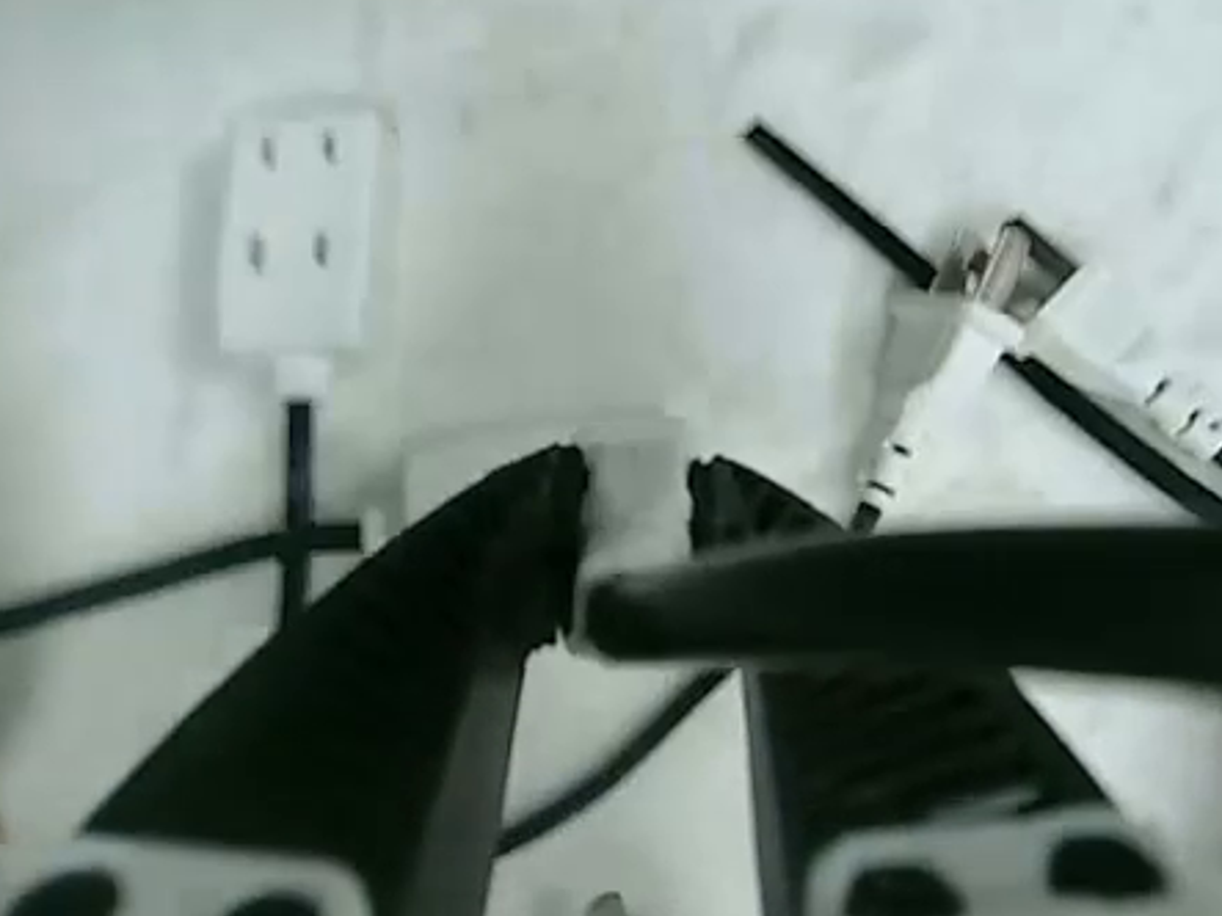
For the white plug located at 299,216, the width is 2.9 cm.
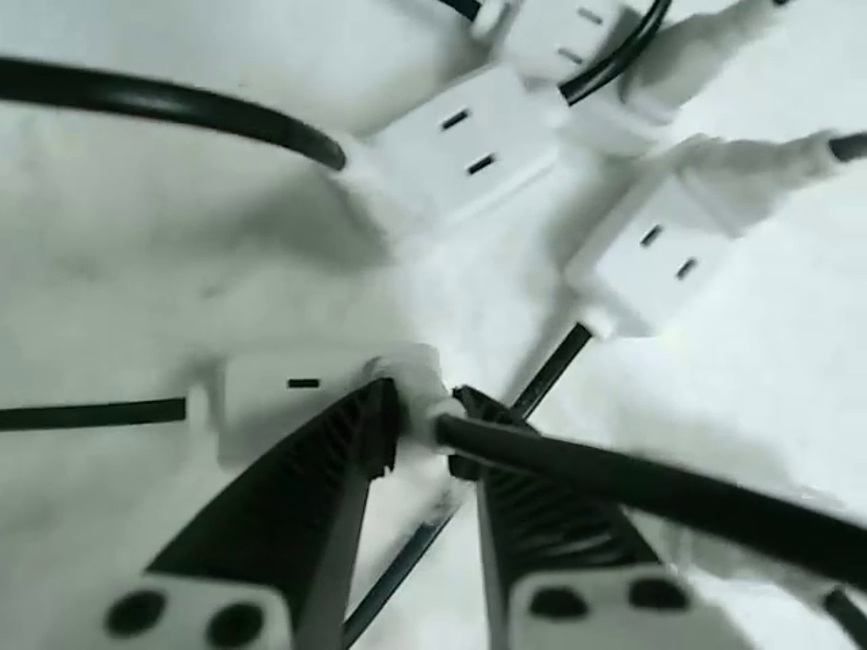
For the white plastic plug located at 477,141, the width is 2.7 cm.
